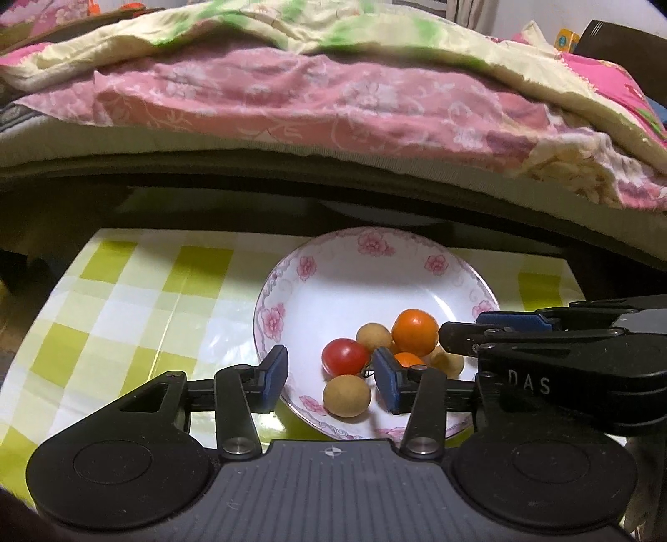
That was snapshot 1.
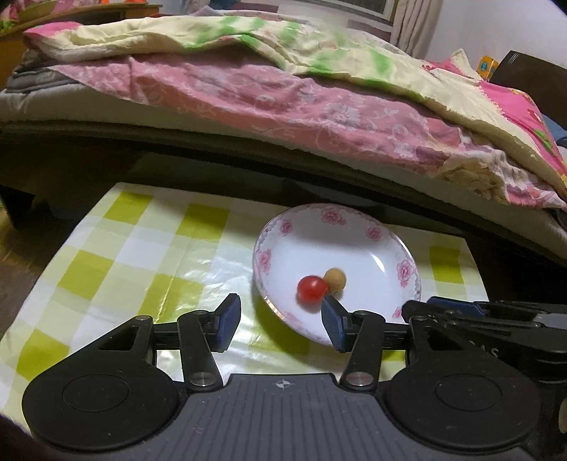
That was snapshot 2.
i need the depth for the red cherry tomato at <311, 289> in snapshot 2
247 millimetres

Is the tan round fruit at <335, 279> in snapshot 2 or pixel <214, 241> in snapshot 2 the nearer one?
the tan round fruit at <335, 279> in snapshot 2

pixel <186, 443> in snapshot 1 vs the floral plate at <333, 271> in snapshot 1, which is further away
the floral plate at <333, 271> in snapshot 1

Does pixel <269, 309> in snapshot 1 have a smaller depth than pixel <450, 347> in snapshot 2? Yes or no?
no

